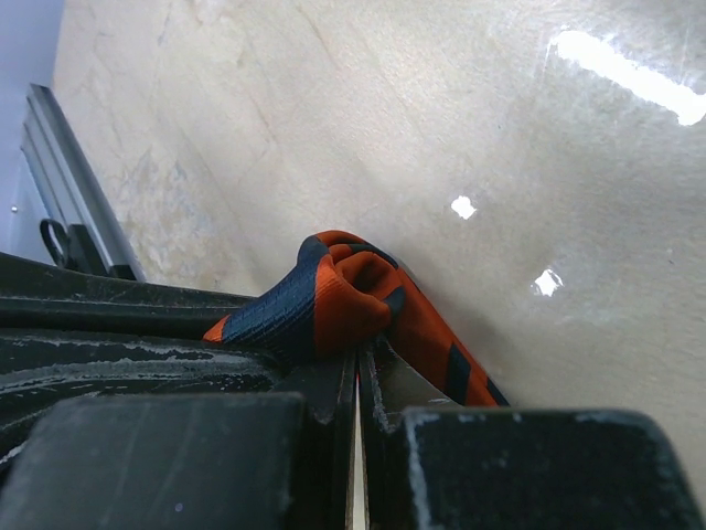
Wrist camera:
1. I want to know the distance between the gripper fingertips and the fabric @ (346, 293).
0.064 m in a straight line.
